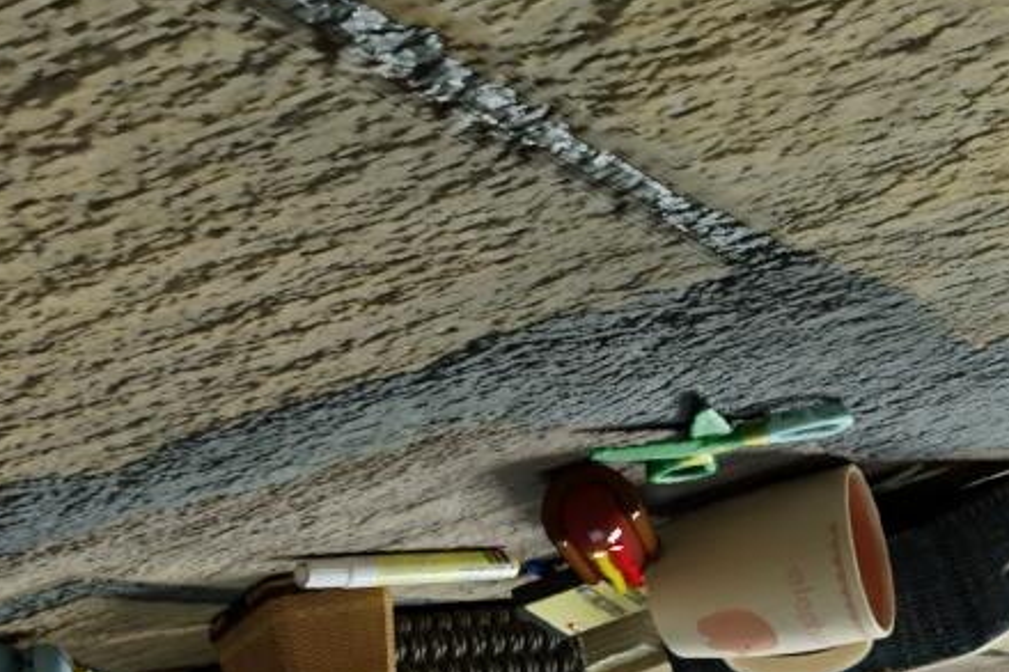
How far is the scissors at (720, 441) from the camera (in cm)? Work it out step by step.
Opposite edges: (590, 459), (854, 418)
Real span across the view ≈ 10.5 cm
Apparent span = √((854 − 590)² + (459 − 418)²) = 267 px
Focal length ≈ 2100 px
Distance from the camera = focal length × real span / apparent span = 2100 × 10.5 / 267 = 82.6 cm
